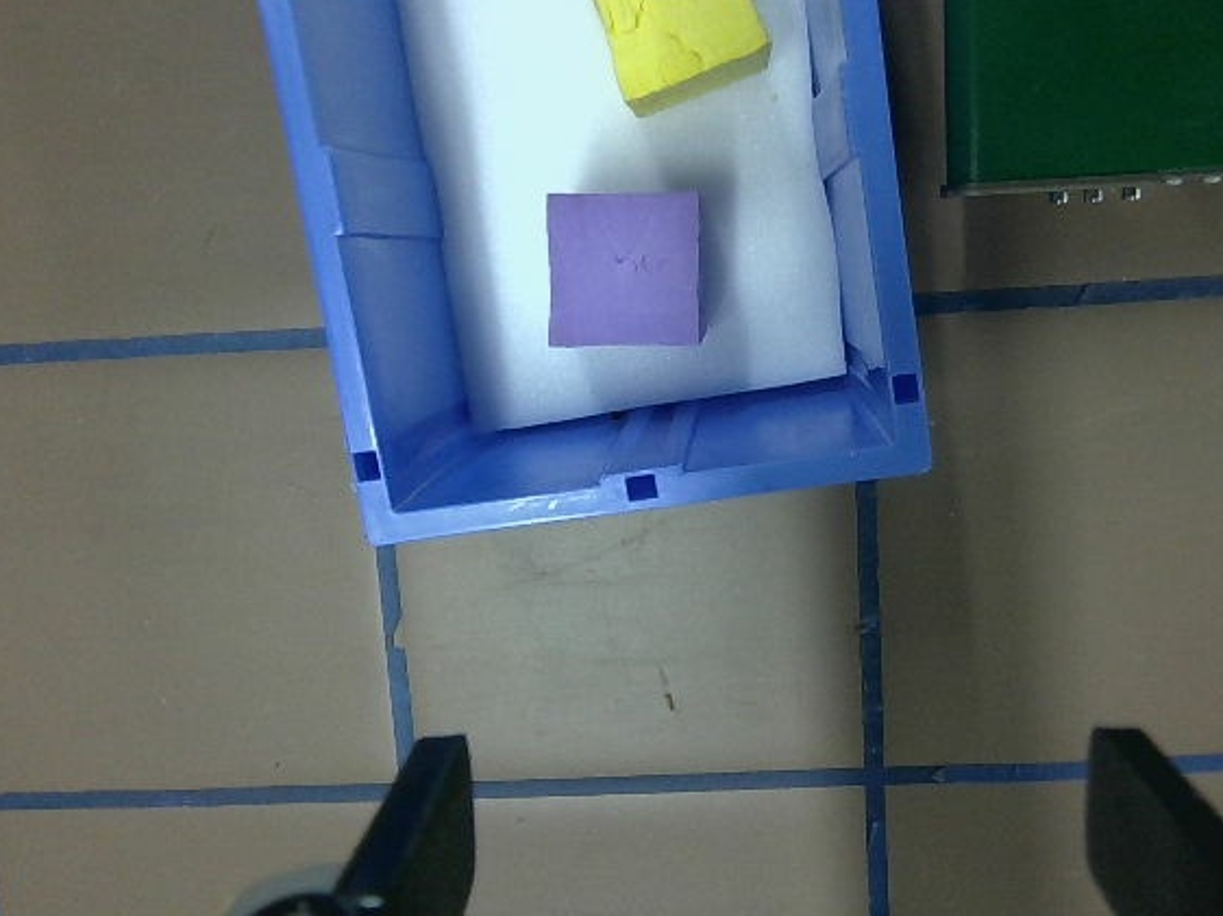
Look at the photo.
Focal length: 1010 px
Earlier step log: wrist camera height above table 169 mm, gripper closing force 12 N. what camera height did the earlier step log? 169 mm
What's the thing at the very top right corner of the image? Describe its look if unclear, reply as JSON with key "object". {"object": "dark green flat-topped box-like item with a metallic edge, cut off by the frame"}
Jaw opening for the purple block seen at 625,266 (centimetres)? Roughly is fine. A grasp on the purple block seen at 625,266 requires a jaw opening of about 6 cm.
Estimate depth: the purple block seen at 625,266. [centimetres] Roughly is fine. Judging by eye, the purple block seen at 625,266 is 39 cm from the camera.
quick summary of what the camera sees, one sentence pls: A blue bin with a white liner holds a purple block and a partly visible yellow block, on a brown surface marked with dark tape lines, with a green object at the top right and dark gripper fingers at the bottom.
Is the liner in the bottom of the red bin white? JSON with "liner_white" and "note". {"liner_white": true, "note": "the bin is blue, not red"}
